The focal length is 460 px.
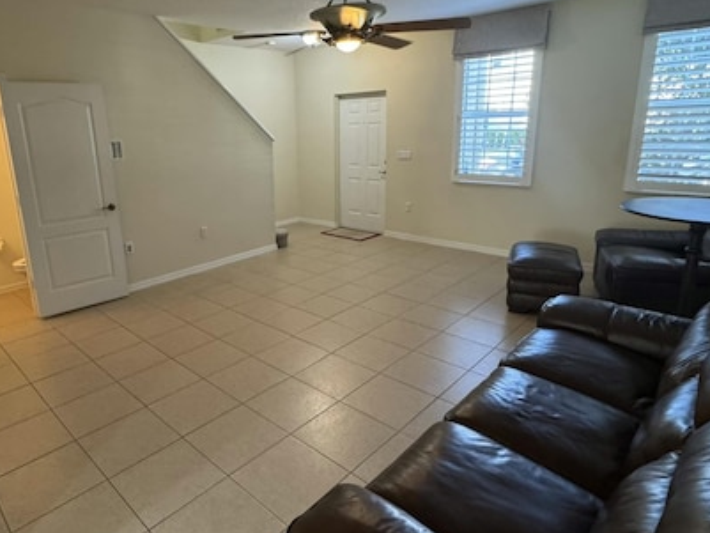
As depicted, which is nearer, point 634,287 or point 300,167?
point 634,287

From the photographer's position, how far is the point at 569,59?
15.5 feet

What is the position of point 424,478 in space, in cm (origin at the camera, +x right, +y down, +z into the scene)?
(20, 65, 151)

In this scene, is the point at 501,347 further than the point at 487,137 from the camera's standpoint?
No

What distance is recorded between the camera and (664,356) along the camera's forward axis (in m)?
2.24

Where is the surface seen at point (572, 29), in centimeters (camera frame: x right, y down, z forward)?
(205, -230, 462)

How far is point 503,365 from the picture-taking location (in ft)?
7.34

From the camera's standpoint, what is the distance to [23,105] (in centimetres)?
324

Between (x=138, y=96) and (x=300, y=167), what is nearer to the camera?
(x=138, y=96)

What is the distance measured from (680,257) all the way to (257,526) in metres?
3.80

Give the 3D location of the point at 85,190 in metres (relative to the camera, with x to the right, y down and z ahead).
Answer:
(-2.40, -0.68, 3.74)

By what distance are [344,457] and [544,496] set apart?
40.2 inches

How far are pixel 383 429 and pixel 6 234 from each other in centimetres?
417

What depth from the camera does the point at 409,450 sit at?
1665 millimetres

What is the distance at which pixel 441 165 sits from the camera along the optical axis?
577cm

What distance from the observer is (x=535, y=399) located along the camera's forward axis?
1.95 metres

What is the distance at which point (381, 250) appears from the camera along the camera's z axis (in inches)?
230

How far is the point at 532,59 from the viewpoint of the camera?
489cm

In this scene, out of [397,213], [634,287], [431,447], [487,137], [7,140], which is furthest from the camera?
[397,213]

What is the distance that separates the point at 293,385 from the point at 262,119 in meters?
4.80

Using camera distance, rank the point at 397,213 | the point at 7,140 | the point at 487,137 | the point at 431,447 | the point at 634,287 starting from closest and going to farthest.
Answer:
the point at 431,447 → the point at 7,140 → the point at 634,287 → the point at 487,137 → the point at 397,213

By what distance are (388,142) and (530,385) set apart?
4.62m

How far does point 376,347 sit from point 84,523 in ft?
6.73
